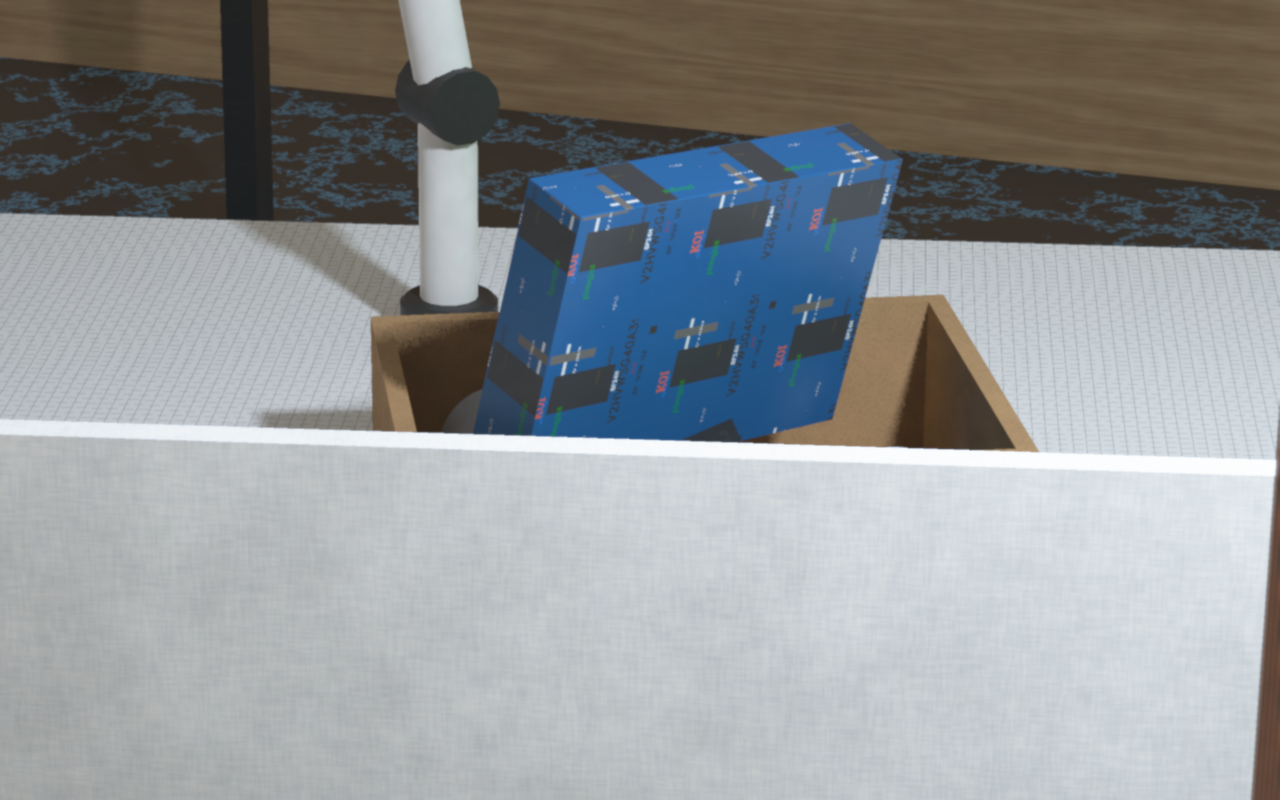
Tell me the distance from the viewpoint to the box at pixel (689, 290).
roughly 2.53m
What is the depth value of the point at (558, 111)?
roughly 5.83m
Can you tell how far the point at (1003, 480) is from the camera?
roughly 2.01m
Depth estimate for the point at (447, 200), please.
roughly 2.98m
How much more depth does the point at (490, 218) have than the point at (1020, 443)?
roughly 2.85m
